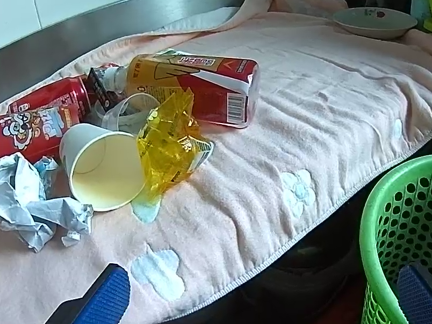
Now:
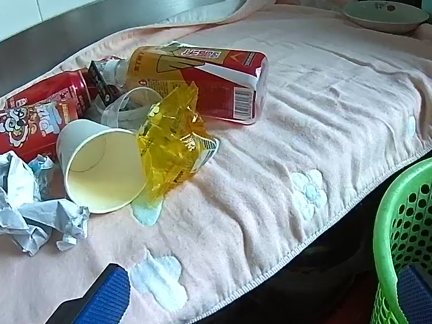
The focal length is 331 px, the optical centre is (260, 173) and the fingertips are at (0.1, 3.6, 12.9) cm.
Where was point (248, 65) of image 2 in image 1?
[240, 72]
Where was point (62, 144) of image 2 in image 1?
[65, 147]
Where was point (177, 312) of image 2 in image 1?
[175, 302]
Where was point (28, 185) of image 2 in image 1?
[34, 184]
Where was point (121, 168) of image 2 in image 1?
[122, 169]
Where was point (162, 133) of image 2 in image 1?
[160, 135]
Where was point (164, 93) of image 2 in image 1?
[161, 99]
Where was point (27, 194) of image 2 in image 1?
[32, 193]
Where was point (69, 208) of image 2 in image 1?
[73, 205]
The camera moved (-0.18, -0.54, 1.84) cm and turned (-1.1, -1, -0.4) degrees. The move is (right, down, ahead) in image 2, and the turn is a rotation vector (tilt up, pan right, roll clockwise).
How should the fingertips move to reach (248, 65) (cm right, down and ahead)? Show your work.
Same point in image 1: (240, 72)
Lens distortion: small
Without the rotation = (240, 72) rotated by (1.1, 1, 0.4) degrees = (246, 65)
Disparity in x = 246 - 248 = -2 px, too small to triangulate
Estimated depth ~ 29.6 cm
Right of the camera ~ -1.1 cm
Down from the camera ~ -10.1 cm
Offset = (right, down, depth) - fingertips = (-1.1, -10.1, 29.6) - (0.1, 3.6, 12.9) = (-1.2, -13.7, 16.7) cm
Would the fingertips close on that exact spot? no
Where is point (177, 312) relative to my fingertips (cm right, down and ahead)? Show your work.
Same point in image 1: (175, 302)
Lens distortion: too large to triangulate
Estimated depth ~ 20.1 cm
Right of the camera ~ -5.5 cm
Down from the camera ~ 9.2 cm
Offset = (right, down, depth) - fingertips = (-5.5, 9.2, 20.1) - (0.1, 3.6, 12.9) = (-5.6, 5.6, 7.2) cm
Would the fingertips close on that exact spot? no
